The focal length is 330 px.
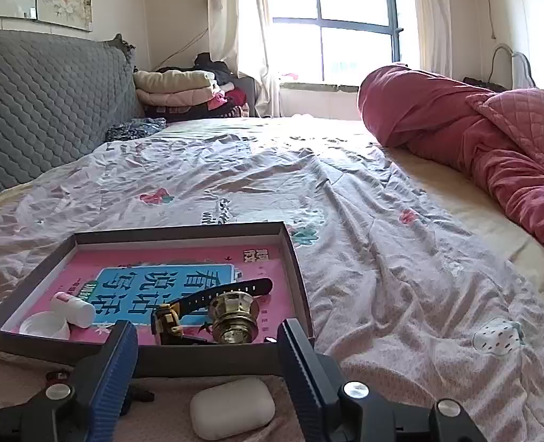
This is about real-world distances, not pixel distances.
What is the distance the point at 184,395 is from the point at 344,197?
1.605 ft

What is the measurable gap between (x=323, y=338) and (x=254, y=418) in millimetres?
103

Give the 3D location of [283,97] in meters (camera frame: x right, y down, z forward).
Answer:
(0.134, -1.122, 2.859)

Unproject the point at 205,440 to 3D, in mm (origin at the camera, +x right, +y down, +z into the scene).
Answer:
(-39, 149, 184)

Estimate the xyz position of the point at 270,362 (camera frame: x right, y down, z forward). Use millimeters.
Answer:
(2, 105, 230)

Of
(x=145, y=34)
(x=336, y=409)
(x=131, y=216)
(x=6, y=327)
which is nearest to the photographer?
(x=336, y=409)

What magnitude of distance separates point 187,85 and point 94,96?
68.4 centimetres

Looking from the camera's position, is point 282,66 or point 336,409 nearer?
point 336,409

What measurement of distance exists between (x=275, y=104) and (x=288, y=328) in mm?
2857

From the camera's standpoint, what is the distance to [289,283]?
0.350 m

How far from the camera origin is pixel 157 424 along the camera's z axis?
19.2 centimetres

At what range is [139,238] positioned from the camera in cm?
42.2

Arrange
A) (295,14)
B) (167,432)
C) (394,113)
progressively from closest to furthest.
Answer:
(167,432) < (394,113) < (295,14)

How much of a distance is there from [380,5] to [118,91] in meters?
3.184

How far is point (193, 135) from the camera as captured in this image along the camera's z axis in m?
1.328

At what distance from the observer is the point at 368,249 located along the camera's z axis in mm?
433

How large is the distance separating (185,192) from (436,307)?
0.508 m

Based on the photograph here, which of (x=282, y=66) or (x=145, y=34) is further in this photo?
(x=282, y=66)

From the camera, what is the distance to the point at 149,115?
1.915 meters

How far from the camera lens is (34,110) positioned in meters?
0.879

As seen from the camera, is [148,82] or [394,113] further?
[148,82]

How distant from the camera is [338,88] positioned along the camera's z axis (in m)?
2.840

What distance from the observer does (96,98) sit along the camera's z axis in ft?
4.300
